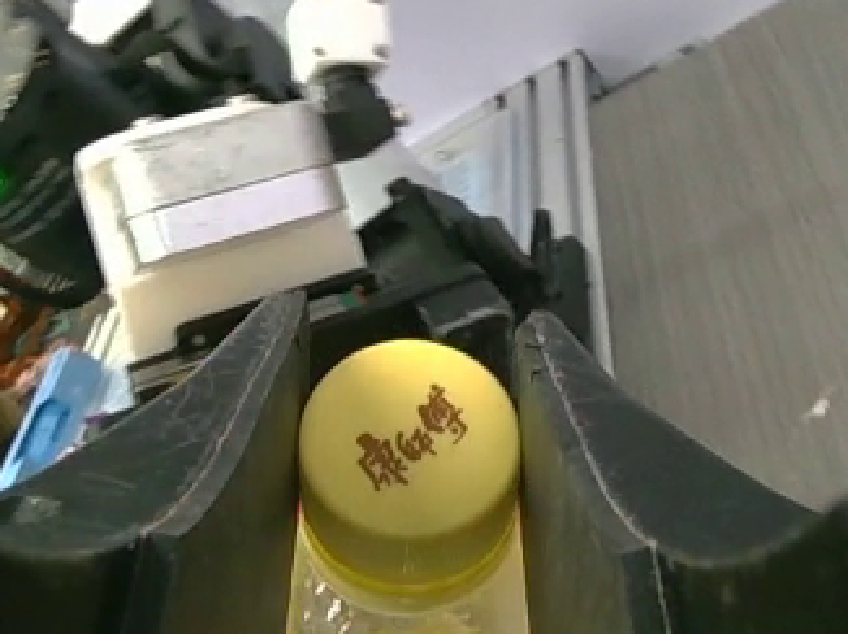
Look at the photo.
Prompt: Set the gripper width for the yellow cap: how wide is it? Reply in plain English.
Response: Something like 0.025 m.

